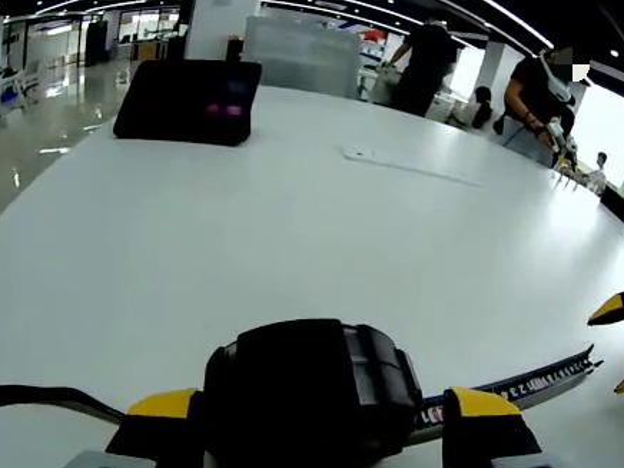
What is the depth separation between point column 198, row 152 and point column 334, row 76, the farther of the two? Roughly 69.3 centimeters.
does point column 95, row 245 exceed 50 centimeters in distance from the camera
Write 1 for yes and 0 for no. 0
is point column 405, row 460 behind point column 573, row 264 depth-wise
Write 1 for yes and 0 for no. 0
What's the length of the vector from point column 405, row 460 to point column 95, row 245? Roughly 28.3 centimeters.
